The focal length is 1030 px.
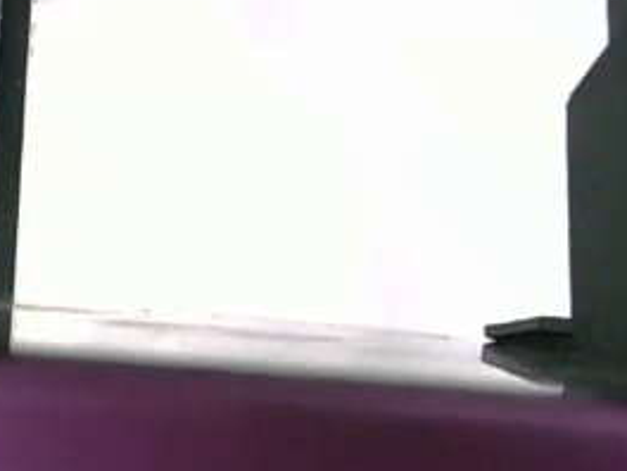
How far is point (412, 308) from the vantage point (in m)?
0.345

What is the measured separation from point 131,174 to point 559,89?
0.154 meters

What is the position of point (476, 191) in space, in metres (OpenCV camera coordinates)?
(0.054, -0.014, 0.365)

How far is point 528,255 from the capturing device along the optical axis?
35.5 cm

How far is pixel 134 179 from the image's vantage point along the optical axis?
36.6 centimetres

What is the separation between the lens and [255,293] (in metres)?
0.347

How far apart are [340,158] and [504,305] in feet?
0.251

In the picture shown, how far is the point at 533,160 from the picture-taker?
1.215 feet

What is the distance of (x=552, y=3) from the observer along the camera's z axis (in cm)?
40.0

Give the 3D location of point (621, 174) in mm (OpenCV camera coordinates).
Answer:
(29, -6, 106)

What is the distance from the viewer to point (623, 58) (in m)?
0.106

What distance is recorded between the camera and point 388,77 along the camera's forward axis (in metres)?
0.385

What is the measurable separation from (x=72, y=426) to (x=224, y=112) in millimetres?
344

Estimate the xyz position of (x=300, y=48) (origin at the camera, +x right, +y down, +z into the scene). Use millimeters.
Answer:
(-6, -68, 390)

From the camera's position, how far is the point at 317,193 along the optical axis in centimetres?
36.4
